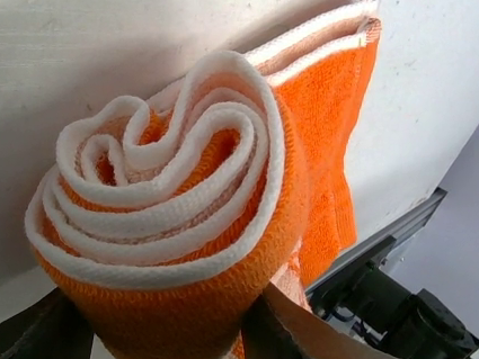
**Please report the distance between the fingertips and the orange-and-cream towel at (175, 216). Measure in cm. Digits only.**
5.4

